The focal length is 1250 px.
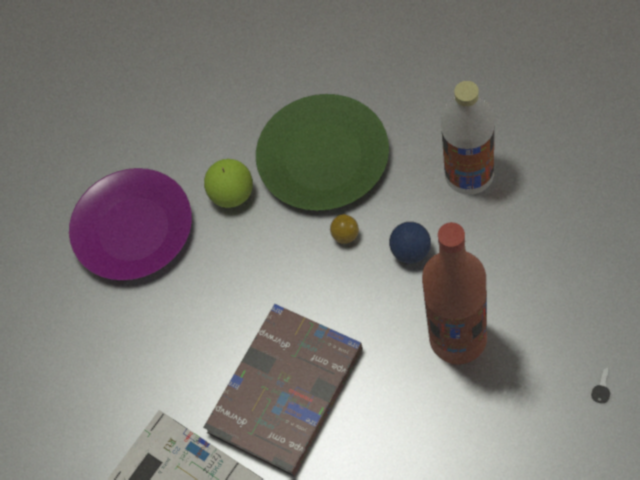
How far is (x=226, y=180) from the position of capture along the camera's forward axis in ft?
5.63

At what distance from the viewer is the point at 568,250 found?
1.67m

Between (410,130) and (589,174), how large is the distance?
0.26 m

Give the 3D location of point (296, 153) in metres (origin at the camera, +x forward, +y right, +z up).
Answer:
(1.789, -0.034, 0.124)

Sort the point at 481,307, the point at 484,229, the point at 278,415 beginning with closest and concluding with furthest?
the point at 481,307, the point at 278,415, the point at 484,229

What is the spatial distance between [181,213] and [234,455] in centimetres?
35.9

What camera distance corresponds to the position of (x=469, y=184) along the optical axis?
1703mm

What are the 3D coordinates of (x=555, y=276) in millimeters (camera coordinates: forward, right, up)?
(1659, 313, -49)

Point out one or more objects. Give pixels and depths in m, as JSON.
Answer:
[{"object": "ball", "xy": [344, 229], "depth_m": 1.687}, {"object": "bottle", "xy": [455, 299], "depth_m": 1.447}]

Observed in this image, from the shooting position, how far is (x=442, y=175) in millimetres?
1748

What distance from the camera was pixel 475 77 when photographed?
1.81m

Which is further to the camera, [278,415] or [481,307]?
[278,415]

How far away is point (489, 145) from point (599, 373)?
32.6 cm

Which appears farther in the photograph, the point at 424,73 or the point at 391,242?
the point at 424,73

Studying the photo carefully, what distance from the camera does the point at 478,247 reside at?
1692 mm

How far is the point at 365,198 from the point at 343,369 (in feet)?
0.87

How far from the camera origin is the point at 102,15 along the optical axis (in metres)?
1.95

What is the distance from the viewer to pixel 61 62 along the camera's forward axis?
1.92 metres
